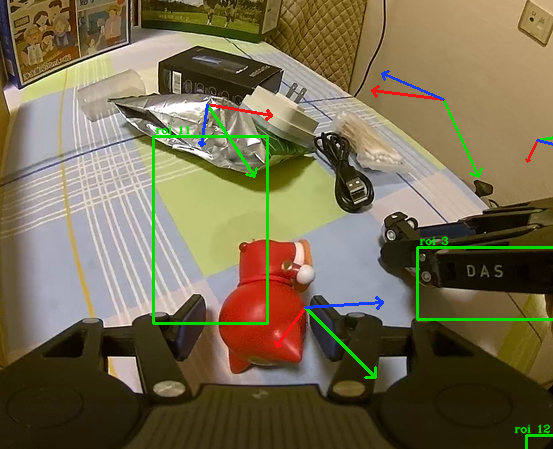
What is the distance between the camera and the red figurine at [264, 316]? 127 mm
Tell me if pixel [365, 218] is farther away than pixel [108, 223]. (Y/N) Y
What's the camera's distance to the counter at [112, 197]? 220 mm
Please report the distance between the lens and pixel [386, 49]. 793 mm
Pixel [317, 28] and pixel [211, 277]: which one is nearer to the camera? pixel [211, 277]
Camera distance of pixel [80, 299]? 160 mm
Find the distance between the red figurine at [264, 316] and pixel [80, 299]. 123 mm
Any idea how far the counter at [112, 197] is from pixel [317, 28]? 781 mm
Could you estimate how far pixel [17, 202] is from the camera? 195 mm
